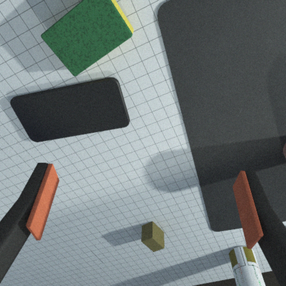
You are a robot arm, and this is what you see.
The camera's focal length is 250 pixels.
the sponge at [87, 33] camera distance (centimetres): 28.2
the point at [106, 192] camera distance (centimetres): 46.9
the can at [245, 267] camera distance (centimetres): 50.8
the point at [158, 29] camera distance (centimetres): 30.4
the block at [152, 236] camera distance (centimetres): 48.3
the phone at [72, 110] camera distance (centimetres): 36.3
